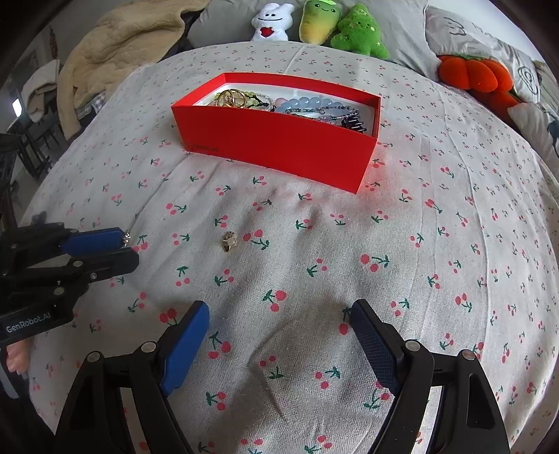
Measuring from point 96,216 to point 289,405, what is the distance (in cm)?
22.7

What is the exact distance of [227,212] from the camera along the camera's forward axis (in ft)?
0.51

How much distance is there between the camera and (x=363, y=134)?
119 millimetres

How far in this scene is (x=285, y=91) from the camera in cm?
18.2

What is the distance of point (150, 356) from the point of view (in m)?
0.06

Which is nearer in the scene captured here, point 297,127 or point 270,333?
point 270,333

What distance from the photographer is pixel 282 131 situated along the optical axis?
0.14 metres

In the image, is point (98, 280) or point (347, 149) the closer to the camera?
point (98, 280)

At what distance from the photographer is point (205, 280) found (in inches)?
5.02

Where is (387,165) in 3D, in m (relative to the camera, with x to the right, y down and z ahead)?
(0.103, -0.078, 0.179)

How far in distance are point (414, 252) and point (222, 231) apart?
0.14 metres

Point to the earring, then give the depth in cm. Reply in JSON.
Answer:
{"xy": [127, 238], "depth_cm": 14.2}

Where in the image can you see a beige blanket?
[115,52]

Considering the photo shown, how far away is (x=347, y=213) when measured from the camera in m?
0.15

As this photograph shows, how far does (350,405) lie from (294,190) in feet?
0.49

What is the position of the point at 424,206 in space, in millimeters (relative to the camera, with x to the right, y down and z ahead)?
(122, -34, 152)

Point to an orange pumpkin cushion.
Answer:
(471,71)

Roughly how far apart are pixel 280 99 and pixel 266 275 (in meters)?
0.16

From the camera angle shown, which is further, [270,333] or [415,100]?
[415,100]

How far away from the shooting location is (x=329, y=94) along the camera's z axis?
0.575 ft
